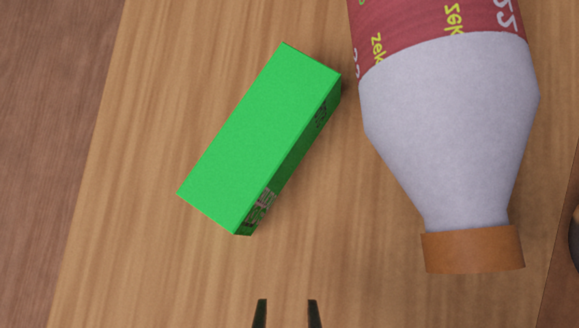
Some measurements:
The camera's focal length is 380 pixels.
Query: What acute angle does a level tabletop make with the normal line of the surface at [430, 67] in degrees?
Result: 72 deg
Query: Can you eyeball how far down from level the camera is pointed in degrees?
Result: 76 deg
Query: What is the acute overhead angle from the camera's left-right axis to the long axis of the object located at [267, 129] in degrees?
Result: 56 deg
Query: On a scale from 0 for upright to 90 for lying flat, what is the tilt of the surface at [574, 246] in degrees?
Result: 11 deg
